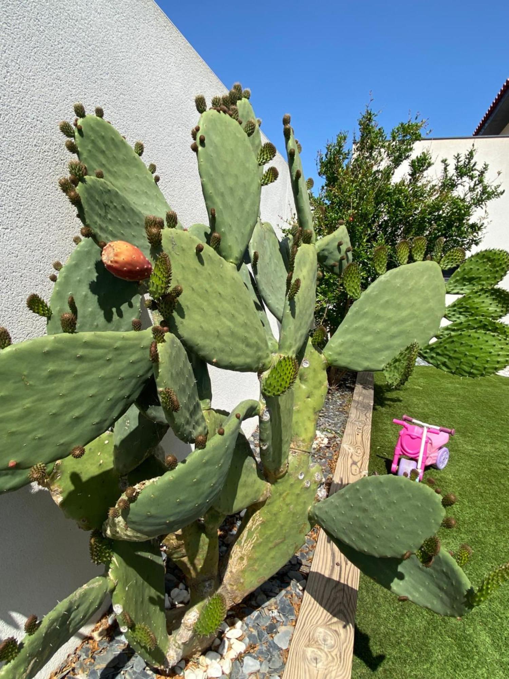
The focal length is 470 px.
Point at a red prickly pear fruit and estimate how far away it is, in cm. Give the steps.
Pixel: (125, 260)
Edges: (102, 248), (149, 274)
Size in the image = √((149 − 102)² + (274 − 248)²) = 54 px
Physical size ≈ 8.7 cm
Distance = focal length × physical size ÷ size in the image = 470 × 8.7 ÷ 54 = 75.7 cm
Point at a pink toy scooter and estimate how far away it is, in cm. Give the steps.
Pixel: (420, 446)
Edges: (391, 469), (445, 427)
Size in the image = √((445 − 391)² + (469 − 427)²) = 68 px
Physical size ≈ 31.5 cm
Distance = focal length × physical size ÷ size in the image = 470 × 31.5 ÷ 68 = 217.7 cm
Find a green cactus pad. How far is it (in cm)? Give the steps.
Pixel: (231, 173)
Edges: (219, 112), (239, 260)
Size in the image = √((239 − 219)² + (260 − 112)²) = 149 px
Physical size ≈ 32.9 cm
Distance = focal length × physical size ÷ size in the image = 470 × 32.9 ÷ 149 = 103.8 cm
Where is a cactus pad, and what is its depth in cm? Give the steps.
Pixel: (380, 515)
Edges: (311, 516), (444, 512)
Size in the image = √((444 − 311)² + (516 − 512)²) = 133 px
Physical size ≈ 28.2 cm
Distance = focal length × physical size ÷ size in the image = 470 × 28.2 ÷ 133 = 99.7 cm
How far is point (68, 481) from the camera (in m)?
1.00
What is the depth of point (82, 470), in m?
1.03
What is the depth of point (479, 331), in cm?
112.6
